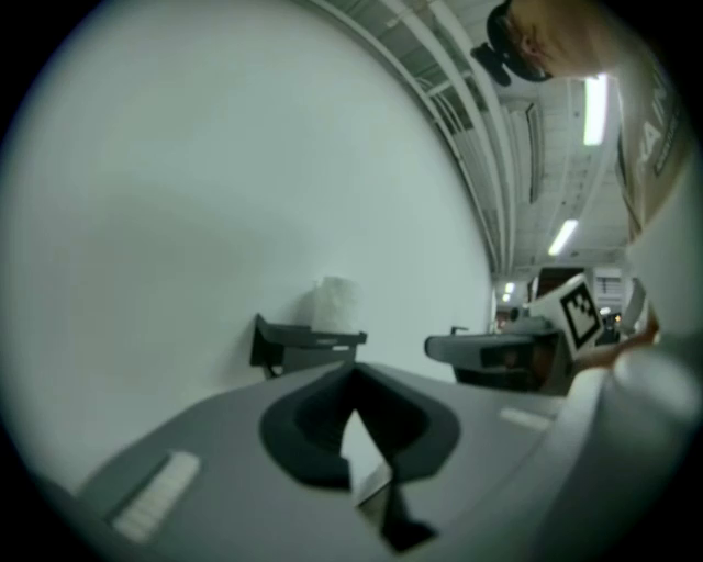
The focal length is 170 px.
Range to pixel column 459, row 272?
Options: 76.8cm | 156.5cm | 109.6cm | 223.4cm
109.6cm
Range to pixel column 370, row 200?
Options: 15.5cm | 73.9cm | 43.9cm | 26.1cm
43.9cm
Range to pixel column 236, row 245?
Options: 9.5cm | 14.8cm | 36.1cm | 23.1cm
23.1cm
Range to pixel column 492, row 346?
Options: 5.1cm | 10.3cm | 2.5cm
10.3cm
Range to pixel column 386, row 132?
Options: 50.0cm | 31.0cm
50.0cm
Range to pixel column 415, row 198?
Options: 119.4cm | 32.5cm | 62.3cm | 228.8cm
62.3cm
